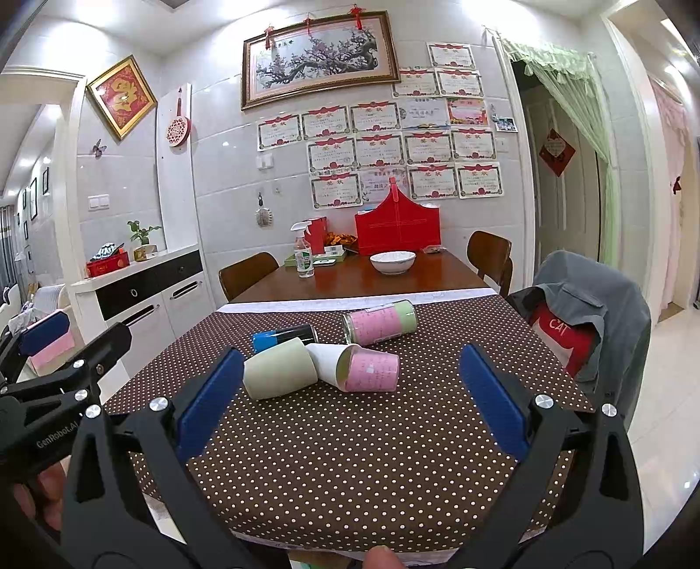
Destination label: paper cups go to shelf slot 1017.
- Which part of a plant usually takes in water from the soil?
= The roots.
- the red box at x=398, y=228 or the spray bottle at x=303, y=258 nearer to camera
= spray bottle
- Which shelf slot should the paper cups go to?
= Slot 1017.
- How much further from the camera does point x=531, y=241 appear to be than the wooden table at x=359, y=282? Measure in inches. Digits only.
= 19.1
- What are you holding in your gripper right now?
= I'm not holding anything; my gripper is open and empty.
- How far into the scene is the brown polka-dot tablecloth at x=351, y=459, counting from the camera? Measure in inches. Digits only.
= 10.0
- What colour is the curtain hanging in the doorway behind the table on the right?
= The curtain is light green.
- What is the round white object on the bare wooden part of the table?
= A white bowl.
